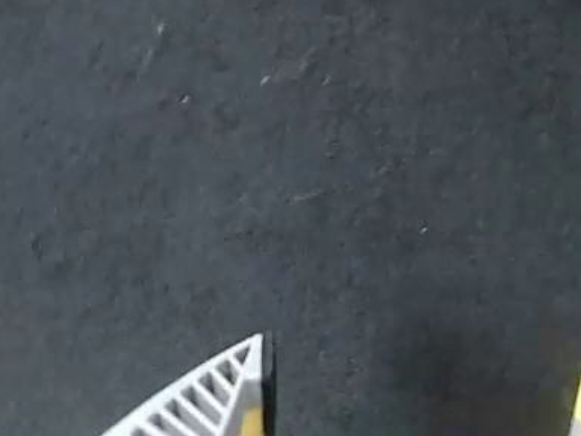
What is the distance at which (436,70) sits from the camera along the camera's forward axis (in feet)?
0.59

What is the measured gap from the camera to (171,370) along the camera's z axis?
17.4 cm

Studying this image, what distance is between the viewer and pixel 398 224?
171 mm

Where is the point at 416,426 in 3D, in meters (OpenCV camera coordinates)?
(0.029, 0.048, 0.158)

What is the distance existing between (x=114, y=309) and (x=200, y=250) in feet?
0.09

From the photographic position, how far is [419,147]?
17.5 cm

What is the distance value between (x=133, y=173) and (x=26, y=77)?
0.05 meters

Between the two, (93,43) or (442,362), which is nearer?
(442,362)

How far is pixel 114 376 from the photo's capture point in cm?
17.7

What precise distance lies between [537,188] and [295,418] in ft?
0.27

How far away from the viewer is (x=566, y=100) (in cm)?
17.0

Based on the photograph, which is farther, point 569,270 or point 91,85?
point 91,85

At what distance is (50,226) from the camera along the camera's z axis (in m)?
0.19

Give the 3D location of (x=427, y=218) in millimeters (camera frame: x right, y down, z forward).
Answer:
(34, 0, 170)

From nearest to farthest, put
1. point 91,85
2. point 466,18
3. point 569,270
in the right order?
point 569,270, point 466,18, point 91,85

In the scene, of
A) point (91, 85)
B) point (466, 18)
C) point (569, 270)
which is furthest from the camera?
point (91, 85)

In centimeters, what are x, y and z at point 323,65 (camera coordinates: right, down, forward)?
(0.9, -4.1, 18.7)

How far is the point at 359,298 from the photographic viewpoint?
169mm

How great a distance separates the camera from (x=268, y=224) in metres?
0.18

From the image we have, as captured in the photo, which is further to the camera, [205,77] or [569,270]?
[205,77]

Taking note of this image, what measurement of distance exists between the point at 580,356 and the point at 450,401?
0.102 ft

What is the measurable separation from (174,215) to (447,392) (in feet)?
0.28
